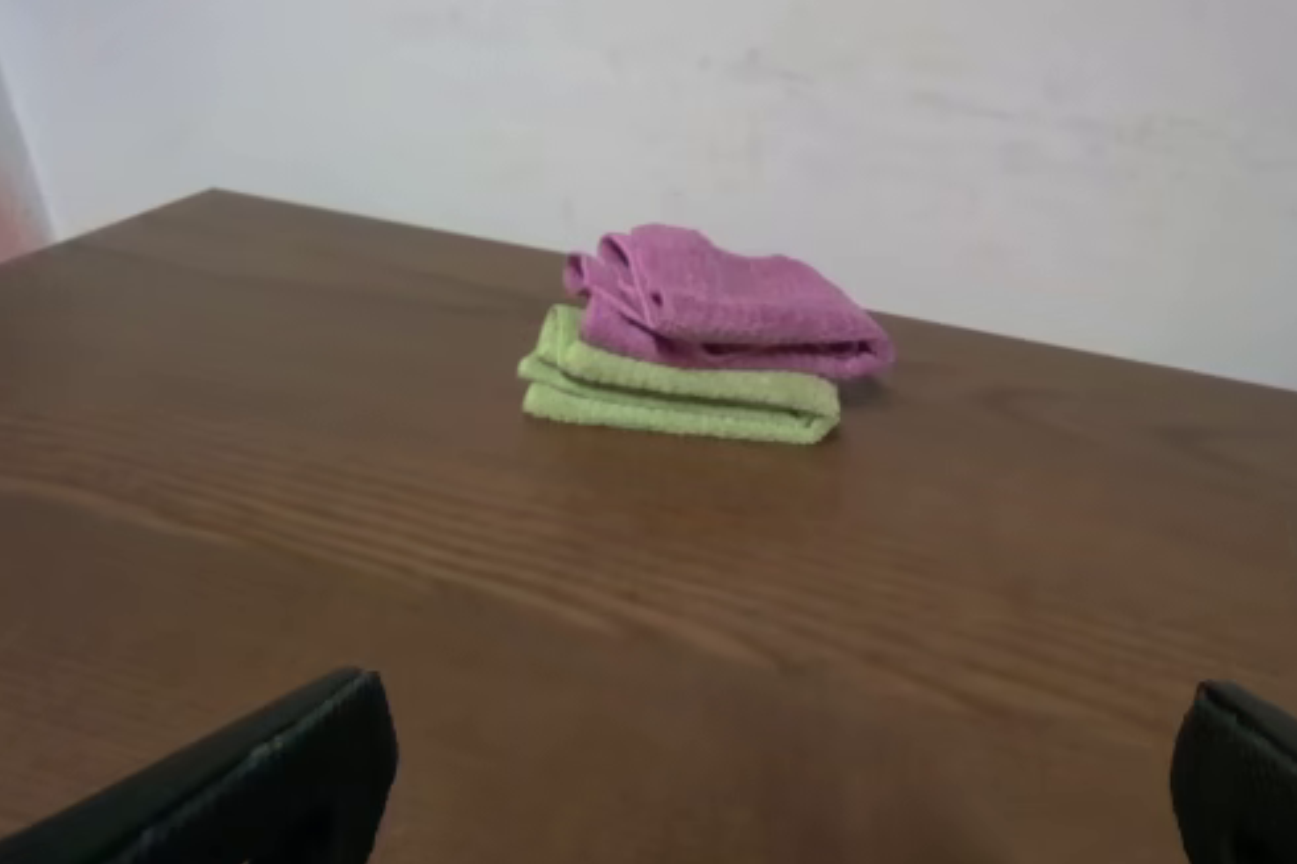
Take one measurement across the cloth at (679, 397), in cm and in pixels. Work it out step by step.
Physical size ≈ 15.3 cm
Edges: (530, 354), (817, 437)
Size in the image = sqrt((817 - 530)^2 + (437 - 354)^2) = 299 px
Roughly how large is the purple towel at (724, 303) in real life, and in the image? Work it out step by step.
Physical size ≈ 16.5 cm
Edges: (567, 281), (878, 325)
Size in the image = sqrt((878 - 567)^2 + (325 - 281)^2) = 314 px
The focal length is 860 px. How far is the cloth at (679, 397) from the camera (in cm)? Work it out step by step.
Depth = focal length * physical size / size in the image = 860 * 15.3 / 299 = 44.0 cm
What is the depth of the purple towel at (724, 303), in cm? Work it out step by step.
Depth = focal length * physical size / size in the image = 860 * 16.5 / 314 = 45.2 cm
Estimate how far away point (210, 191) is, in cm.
66.3
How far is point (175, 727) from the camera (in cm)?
26.9
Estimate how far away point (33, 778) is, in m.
0.249
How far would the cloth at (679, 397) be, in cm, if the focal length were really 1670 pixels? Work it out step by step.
Depth = focal length * physical size / size in the image = 1670 * 15.3 / 299 = 85.5 cm
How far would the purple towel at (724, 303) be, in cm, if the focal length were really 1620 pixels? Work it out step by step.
Depth = focal length * physical size / size in the image = 1620 * 16.5 / 314 = 85.1 cm
